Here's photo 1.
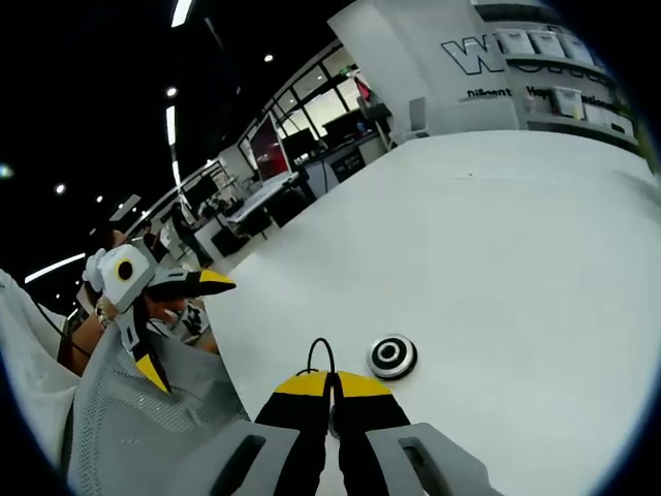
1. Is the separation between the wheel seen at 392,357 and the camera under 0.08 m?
No
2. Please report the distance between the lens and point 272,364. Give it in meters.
Maybe 0.243 m.
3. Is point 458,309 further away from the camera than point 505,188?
No
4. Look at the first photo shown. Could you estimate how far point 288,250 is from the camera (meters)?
It's 0.489 m away.
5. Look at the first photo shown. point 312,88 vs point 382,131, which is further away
The more distant is point 312,88.
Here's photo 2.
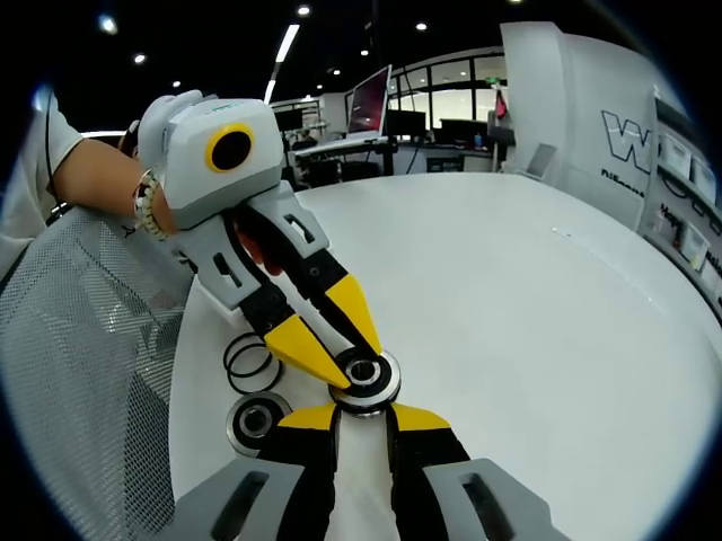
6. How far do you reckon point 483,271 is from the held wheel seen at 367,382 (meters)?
About 0.182 m, straight-line.
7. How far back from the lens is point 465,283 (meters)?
Around 0.219 m.
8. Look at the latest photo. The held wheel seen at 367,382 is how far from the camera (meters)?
I'd say 0.122 m.
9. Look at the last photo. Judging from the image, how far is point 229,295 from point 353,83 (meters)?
That's roughly 5.991 m.
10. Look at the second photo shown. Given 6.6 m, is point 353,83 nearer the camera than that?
Yes
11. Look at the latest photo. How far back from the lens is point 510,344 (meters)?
0.155 m or so.
